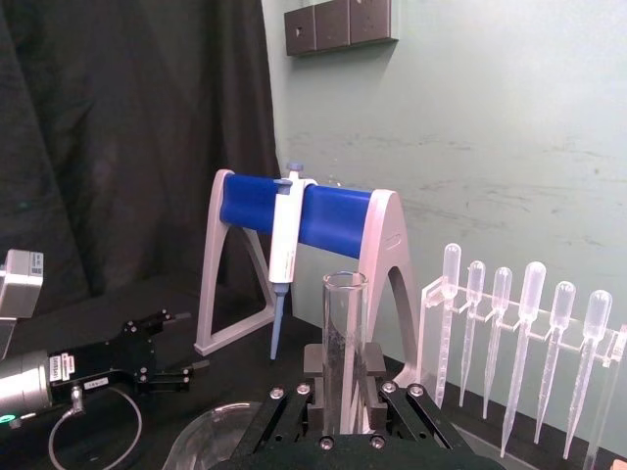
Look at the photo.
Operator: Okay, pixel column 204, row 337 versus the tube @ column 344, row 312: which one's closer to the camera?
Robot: the tube @ column 344, row 312
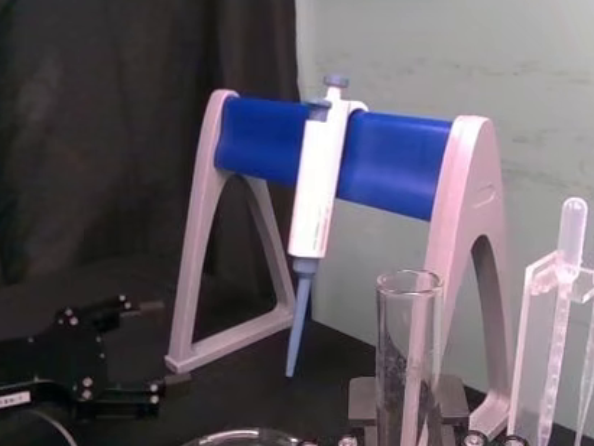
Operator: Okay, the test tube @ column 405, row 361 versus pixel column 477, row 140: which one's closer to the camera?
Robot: the test tube @ column 405, row 361
